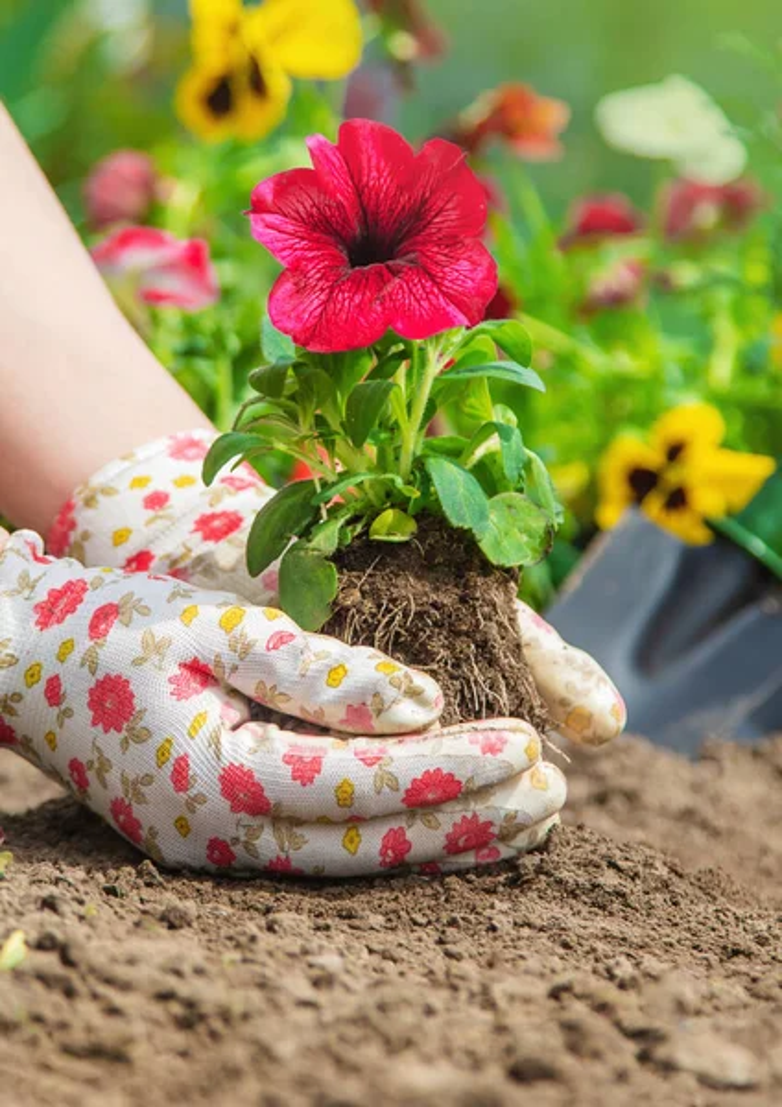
Looking at the red petunia flower at (375, 240), how wide is it? 6.0 centimeters
distance from the floral gardening glove at (214, 558) to the leafy plant at (390, 452)? 7.0 centimeters
